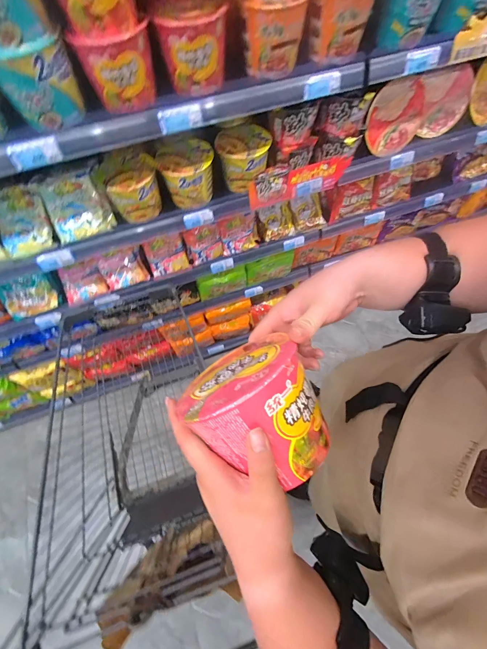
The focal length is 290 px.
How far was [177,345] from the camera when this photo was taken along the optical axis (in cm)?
130.0

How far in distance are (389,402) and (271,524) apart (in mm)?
186

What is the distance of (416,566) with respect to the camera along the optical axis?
0.24 meters

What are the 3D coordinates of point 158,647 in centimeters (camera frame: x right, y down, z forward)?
(-32.1, 121.4, 108.7)

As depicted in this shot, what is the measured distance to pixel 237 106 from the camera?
0.58 m

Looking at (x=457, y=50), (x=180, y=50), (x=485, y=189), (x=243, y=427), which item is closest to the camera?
(x=243, y=427)

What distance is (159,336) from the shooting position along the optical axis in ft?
4.00

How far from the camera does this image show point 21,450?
1313 millimetres

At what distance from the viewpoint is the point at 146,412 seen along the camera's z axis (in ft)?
3.29

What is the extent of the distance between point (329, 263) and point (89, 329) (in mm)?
961

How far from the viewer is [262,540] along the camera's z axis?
23.7cm

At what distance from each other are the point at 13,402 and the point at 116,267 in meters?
0.81

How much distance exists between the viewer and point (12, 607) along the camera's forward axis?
3.483ft

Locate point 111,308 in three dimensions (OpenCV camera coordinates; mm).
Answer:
(-430, -51, 941)

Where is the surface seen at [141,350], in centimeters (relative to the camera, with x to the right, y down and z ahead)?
(-44.4, 11.5, 126.3)

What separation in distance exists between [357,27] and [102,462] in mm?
1190

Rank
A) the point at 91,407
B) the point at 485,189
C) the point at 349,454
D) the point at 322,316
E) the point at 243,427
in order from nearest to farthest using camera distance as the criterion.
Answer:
the point at 243,427, the point at 322,316, the point at 349,454, the point at 91,407, the point at 485,189

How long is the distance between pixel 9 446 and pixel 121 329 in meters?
0.87

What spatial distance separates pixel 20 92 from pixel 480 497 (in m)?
0.78

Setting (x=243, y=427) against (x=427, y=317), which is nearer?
(x=243, y=427)

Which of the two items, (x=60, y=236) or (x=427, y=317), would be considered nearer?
(x=427, y=317)

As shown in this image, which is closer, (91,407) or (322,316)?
(322,316)

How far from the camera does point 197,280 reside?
1018 millimetres
